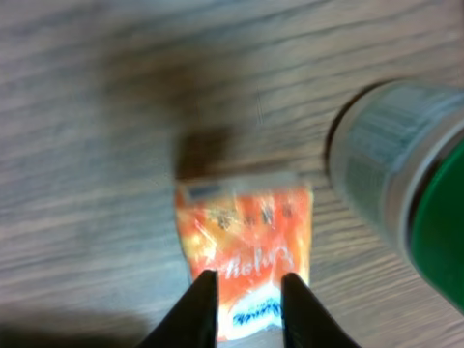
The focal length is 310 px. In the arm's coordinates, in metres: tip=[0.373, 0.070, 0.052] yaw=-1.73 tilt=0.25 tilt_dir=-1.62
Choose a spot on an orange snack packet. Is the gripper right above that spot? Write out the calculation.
Orange snack packet: at (244, 214)
Spot straight below the gripper: (238, 246)
Error right in the image ≈ 0.002 m
Error up in the image ≈ 0.013 m
Image right, in the arm's axes = (cos(yaw), sin(yaw)) = (cos(-1.73), sin(-1.73)) = (-0.159, -0.987)
Image up, in the arm's axes = (-sin(yaw), cos(yaw)) = (0.987, -0.159)
Move = error right · image right + error up · image up = 0.002 · (-0.159, -0.987) + 0.013 · (0.987, -0.159) = (0.013, -0.004) m
New position = tip + move = (0.373, 0.070) + (0.013, -0.004) = (0.386, 0.066) m
Length of the move = √(0.013² + (-0.004)²) = 0.014 m
Lined up (within 0.02 m)? 0.014 < 0.02, so yes
